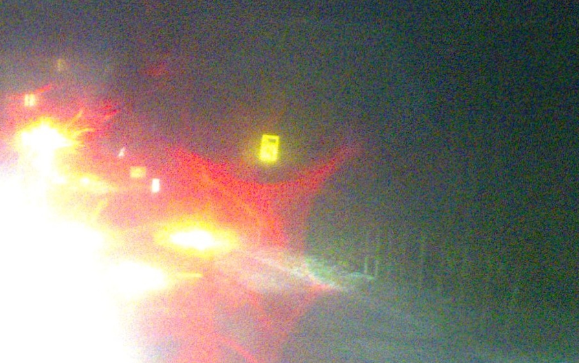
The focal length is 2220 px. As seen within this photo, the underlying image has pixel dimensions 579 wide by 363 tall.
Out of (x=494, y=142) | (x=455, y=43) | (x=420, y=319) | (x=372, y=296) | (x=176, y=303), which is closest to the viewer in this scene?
(x=176, y=303)

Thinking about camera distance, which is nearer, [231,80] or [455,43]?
[455,43]

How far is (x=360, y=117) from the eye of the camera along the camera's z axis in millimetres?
55247

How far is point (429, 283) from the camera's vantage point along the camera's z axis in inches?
1240

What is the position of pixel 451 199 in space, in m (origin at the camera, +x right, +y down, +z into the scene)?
(3.03, 0.35, 41.76)

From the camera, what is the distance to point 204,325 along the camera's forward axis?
956 inches

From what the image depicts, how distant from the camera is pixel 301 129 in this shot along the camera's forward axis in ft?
182

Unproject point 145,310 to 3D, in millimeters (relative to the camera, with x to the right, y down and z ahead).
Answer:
(-1574, 1401, 24244)

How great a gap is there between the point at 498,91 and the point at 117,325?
18.5 metres

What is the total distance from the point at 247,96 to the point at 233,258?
103ft

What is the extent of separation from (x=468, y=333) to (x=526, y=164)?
67.8ft

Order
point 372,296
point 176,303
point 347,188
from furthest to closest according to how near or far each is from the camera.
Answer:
point 347,188 > point 372,296 > point 176,303

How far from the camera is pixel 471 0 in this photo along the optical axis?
151 ft

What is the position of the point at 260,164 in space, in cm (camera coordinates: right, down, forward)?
(-74, -41, 5550)

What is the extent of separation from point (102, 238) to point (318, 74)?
31.4 metres

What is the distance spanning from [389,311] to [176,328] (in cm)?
440

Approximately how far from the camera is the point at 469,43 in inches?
1828

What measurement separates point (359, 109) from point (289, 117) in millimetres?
1744

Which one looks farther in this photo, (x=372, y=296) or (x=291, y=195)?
(x=291, y=195)

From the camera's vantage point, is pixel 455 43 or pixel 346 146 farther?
pixel 346 146

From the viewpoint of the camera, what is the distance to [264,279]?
2427 centimetres

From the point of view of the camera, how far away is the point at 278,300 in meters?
24.3

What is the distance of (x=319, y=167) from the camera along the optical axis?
5570cm
